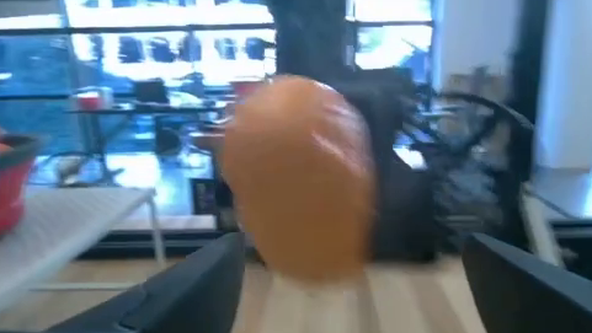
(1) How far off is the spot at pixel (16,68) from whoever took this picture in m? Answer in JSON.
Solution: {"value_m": 3.92}
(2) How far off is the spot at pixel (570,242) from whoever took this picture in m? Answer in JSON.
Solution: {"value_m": 0.58}
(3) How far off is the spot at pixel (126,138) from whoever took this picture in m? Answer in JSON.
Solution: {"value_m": 3.88}
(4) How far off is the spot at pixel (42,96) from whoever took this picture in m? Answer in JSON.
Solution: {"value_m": 3.90}
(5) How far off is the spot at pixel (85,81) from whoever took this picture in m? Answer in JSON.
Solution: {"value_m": 3.86}
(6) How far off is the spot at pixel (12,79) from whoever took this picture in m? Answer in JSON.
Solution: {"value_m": 3.94}
